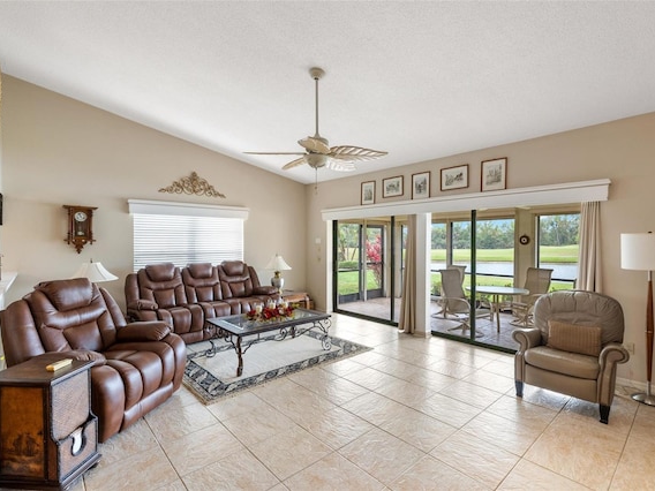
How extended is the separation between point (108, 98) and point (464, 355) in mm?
5719

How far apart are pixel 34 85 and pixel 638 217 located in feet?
23.5

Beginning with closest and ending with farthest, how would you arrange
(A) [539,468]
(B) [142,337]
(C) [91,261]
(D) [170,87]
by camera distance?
(A) [539,468] → (B) [142,337] → (D) [170,87] → (C) [91,261]

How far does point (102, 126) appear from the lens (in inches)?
192

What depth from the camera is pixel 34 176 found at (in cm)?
440

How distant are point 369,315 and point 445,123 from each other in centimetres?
373

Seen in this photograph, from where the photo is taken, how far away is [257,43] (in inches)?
112

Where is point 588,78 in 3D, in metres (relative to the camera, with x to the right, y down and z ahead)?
(2.17, -1.39, 2.79)

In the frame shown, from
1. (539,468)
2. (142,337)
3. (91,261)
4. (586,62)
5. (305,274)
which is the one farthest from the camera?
(305,274)

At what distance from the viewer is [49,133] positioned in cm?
449

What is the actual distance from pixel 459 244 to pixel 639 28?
324 centimetres

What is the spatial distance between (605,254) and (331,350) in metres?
3.31

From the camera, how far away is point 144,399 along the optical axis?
8.96ft

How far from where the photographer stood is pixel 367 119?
3974 mm

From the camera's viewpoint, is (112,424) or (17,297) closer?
(112,424)

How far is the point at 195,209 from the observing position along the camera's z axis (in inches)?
224

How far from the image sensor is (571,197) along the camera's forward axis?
12.2ft

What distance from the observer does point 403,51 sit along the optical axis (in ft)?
8.74

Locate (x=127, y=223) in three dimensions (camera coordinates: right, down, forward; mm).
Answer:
(-3003, -338, 5119)

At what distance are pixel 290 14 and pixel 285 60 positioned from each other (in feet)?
1.83

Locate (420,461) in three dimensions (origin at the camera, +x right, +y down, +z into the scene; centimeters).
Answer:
(62, 145, 226)

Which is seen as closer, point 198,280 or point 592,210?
point 592,210

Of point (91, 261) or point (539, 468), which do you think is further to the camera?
point (91, 261)
